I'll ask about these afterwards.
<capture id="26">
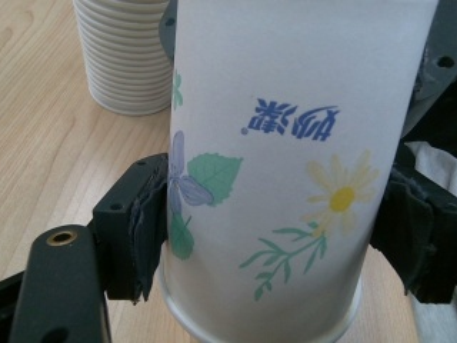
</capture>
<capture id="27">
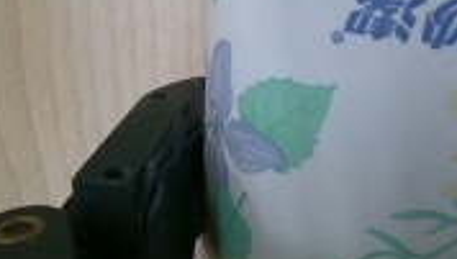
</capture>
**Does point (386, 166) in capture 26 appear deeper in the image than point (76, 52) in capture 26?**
no

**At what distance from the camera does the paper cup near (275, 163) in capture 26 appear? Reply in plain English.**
It's 6.4 cm away.

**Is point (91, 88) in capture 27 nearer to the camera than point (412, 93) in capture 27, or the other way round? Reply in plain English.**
That would be point (412, 93) in capture 27.

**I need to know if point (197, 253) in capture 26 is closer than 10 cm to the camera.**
yes

